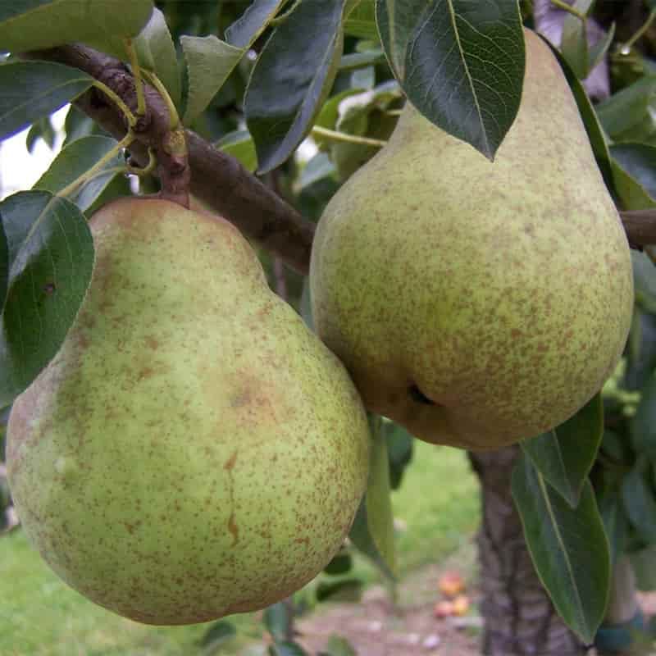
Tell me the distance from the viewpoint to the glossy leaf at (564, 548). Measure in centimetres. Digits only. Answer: 41.1
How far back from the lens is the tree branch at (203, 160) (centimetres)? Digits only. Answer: 34.0
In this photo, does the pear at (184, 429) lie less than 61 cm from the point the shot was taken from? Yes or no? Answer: Yes.
